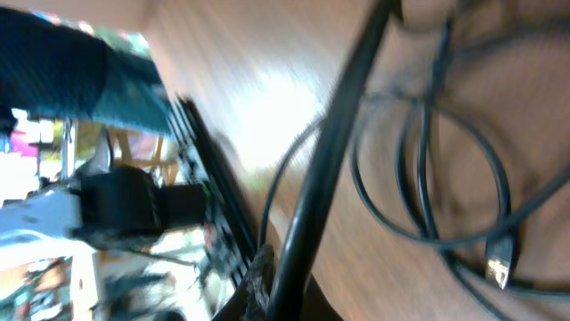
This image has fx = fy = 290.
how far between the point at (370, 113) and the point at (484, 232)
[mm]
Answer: About 107 mm apart.
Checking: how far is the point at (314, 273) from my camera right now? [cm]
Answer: 27.3 cm.
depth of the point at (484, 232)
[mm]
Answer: That's 162 mm.
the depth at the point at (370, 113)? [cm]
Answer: Maybe 22.1 cm.
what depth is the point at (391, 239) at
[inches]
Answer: Its depth is about 8.4 in.
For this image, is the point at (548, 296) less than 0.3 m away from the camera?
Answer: Yep.
